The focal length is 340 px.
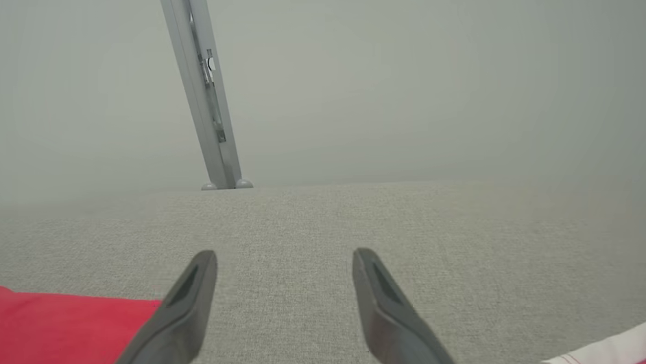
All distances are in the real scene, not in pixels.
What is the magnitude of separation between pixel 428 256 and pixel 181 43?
0.585 m

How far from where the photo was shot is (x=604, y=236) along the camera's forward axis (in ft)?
1.065

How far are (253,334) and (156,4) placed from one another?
620 millimetres

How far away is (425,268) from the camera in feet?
0.920

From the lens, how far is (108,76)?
2.166ft

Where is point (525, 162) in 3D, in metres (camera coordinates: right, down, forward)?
(0.388, -0.035, 0.708)

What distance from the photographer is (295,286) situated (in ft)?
0.858

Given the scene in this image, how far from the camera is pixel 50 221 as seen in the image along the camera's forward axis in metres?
0.395

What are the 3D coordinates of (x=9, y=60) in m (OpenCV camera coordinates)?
(-0.645, -0.257, 0.646)

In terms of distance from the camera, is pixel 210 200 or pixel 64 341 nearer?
pixel 64 341

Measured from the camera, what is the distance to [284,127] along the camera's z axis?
0.706 meters

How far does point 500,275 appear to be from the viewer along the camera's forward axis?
0.899 ft

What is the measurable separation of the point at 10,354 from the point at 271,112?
22.94 inches

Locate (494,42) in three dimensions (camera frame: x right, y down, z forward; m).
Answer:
(0.279, -0.227, 0.622)

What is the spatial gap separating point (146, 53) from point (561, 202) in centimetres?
69.4

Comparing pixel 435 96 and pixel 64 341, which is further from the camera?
pixel 435 96

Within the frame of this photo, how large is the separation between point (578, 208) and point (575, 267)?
0.114m

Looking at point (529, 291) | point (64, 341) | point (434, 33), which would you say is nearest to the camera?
point (64, 341)

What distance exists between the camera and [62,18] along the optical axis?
2.015ft

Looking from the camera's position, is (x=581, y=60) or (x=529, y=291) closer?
(x=529, y=291)

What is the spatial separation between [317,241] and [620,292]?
23.4 cm

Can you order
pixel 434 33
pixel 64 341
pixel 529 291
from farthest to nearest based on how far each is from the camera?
pixel 434 33 → pixel 529 291 → pixel 64 341

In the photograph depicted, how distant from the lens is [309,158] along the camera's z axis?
73.2 centimetres
